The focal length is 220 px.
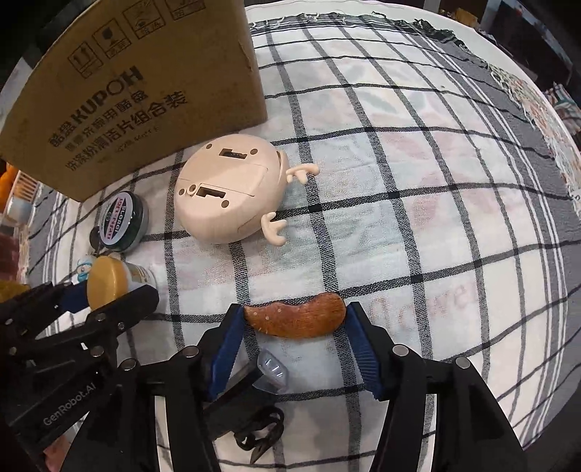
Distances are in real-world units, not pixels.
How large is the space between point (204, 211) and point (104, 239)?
107 mm

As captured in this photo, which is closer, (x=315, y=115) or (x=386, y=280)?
(x=386, y=280)

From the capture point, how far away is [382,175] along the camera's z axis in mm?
137

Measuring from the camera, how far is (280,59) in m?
0.178

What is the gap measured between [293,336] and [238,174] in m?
0.088

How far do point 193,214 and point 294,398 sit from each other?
0.120 meters

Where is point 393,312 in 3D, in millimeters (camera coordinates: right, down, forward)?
(58, 37, 119)

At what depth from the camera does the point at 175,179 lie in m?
0.153

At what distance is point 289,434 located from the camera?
0.107 metres

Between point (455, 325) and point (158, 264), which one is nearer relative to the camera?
point (455, 325)

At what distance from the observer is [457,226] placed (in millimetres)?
125

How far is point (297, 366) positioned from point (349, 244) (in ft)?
0.255

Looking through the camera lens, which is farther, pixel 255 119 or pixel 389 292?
pixel 255 119

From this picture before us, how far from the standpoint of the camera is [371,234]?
130mm

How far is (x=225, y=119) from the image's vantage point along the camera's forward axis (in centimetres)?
13.9

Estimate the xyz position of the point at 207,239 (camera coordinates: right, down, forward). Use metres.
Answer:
(-0.046, -0.006, 0.113)

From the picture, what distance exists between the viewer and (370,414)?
10.6 centimetres
